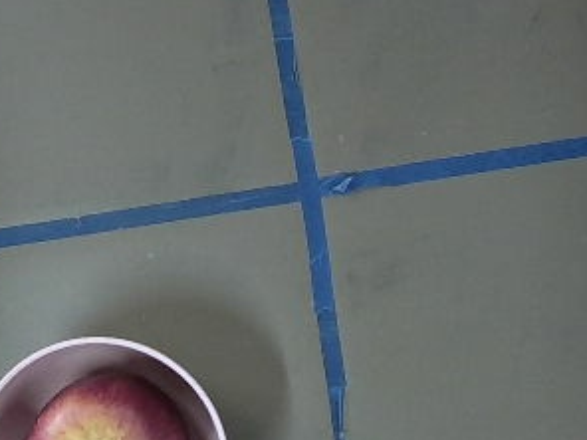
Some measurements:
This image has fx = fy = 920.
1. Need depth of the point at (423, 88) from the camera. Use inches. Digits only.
18.1
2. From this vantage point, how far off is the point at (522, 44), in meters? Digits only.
0.459
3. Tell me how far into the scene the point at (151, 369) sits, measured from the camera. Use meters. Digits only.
0.442
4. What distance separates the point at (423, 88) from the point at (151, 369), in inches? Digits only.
7.6
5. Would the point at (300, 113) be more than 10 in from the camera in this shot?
yes
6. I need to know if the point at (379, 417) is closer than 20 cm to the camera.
no
